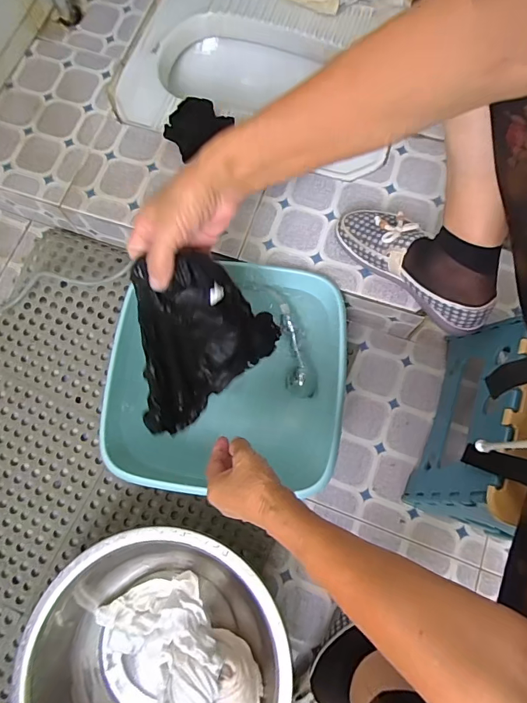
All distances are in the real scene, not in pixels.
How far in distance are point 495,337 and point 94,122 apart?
2.353ft

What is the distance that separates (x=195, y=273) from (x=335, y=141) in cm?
16.9

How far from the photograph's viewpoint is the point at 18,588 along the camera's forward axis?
614 mm

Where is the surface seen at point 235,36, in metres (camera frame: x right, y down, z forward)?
(-0.053, -0.603, 0.805)

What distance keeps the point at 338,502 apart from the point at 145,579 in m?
0.30

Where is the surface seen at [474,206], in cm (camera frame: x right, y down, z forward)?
(22.7, -15.6, 45.3)

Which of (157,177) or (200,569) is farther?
(157,177)

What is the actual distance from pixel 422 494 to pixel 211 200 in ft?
1.58

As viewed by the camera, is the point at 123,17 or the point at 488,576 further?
the point at 123,17

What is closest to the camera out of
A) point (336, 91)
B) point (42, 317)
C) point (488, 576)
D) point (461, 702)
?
point (461, 702)

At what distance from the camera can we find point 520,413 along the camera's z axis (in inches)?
17.96

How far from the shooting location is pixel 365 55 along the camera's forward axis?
0.29 m

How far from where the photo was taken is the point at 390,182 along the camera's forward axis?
658 mm

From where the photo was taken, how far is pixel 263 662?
0.56 meters

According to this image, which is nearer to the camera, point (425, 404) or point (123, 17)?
point (425, 404)

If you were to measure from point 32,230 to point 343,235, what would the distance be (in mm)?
560

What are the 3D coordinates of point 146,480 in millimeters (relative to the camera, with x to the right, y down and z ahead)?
(-152, 167, 545)

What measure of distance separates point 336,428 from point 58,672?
49.5cm

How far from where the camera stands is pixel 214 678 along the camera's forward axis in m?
0.50

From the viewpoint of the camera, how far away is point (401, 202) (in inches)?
25.53

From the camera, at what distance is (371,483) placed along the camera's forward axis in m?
0.65

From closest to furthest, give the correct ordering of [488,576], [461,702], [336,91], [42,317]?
1. [461,702]
2. [336,91]
3. [488,576]
4. [42,317]

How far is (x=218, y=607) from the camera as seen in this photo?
609 mm
